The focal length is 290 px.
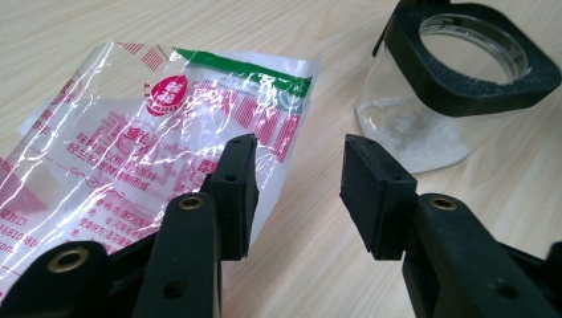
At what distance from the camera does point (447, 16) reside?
16.7 centimetres

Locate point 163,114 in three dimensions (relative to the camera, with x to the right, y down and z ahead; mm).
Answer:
(-63, -24, 155)

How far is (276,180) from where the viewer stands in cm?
14.4

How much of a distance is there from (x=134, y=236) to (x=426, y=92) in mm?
151

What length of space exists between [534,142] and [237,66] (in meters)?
0.24

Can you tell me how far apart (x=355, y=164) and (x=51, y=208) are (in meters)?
0.13

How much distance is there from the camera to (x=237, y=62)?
0.17m

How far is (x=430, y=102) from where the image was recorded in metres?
0.14

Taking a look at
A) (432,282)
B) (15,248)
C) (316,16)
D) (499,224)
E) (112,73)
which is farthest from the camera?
(316,16)

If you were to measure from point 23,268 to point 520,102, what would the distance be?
0.770 feet

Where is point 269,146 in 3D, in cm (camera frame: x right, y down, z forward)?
(-0.5, -0.6, 15.0)

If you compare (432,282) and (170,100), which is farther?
(170,100)

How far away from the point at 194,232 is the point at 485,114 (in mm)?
147

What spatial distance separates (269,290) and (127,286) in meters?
0.11

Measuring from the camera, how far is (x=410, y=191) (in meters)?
0.08

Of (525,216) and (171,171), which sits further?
(525,216)

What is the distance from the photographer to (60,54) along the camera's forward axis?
0.780ft

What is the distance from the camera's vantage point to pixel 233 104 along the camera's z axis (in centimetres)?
15.6

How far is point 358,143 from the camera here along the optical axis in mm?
99

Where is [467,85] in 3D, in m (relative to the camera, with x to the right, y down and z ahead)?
(0.088, -0.034, 0.133)

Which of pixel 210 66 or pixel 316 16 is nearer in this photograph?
pixel 210 66

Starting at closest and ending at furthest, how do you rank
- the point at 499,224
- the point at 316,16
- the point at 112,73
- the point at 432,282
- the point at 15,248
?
the point at 432,282 < the point at 15,248 < the point at 112,73 < the point at 499,224 < the point at 316,16

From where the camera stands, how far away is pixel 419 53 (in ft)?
0.47
